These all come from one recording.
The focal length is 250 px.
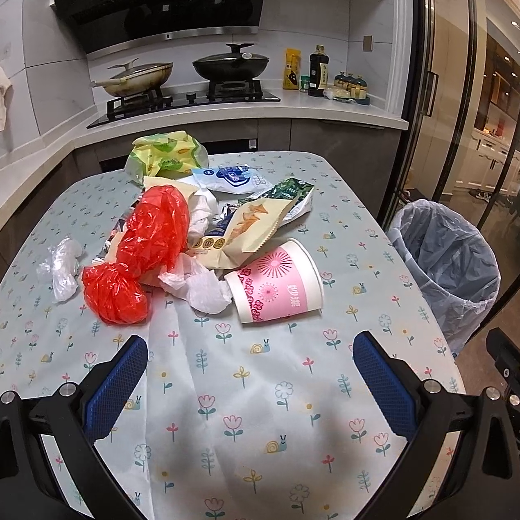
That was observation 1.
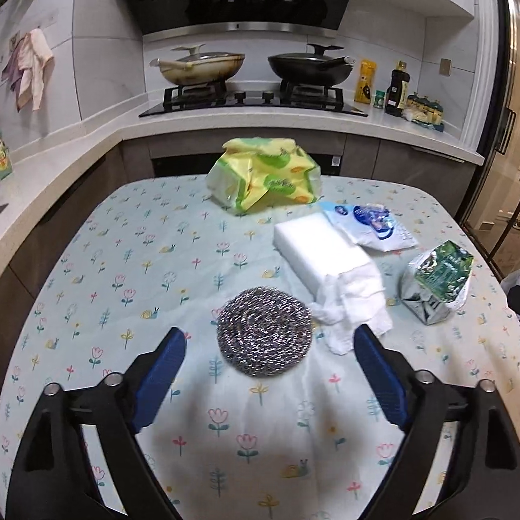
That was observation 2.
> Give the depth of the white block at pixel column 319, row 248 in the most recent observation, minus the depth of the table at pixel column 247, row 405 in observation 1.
2.3 in
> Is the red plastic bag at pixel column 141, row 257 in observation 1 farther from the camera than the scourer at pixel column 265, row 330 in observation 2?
Yes
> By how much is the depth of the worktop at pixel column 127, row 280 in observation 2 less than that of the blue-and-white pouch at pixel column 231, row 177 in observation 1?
6.3 in
